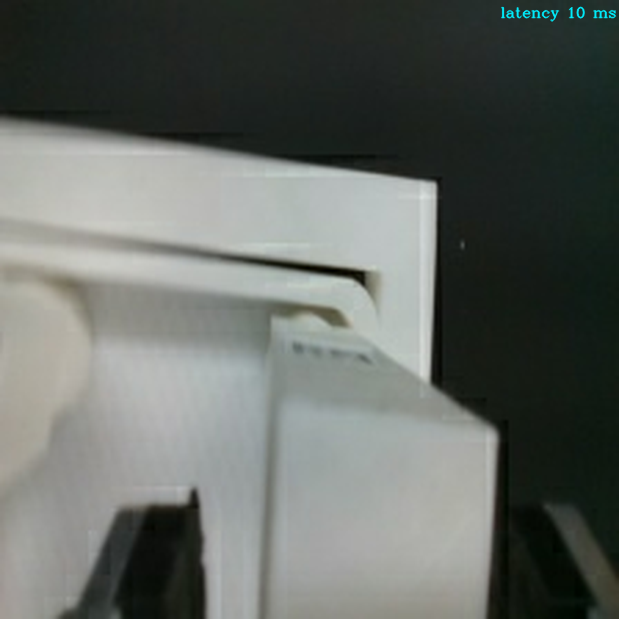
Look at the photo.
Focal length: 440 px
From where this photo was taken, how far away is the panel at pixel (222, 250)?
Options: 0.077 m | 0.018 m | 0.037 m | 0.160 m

0.160 m

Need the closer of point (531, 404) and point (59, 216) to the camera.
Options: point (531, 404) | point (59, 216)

point (59, 216)

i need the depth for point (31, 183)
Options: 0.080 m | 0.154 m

0.154 m

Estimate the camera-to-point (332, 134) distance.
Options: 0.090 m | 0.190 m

0.190 m

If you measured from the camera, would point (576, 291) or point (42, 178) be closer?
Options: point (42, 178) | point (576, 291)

point (42, 178)

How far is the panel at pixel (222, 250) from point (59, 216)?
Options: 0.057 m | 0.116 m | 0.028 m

0.057 m

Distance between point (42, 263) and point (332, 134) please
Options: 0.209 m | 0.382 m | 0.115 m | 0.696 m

0.115 m

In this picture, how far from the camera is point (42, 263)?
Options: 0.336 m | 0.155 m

0.155 m

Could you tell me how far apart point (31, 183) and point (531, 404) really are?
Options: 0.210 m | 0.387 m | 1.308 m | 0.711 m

0.210 m

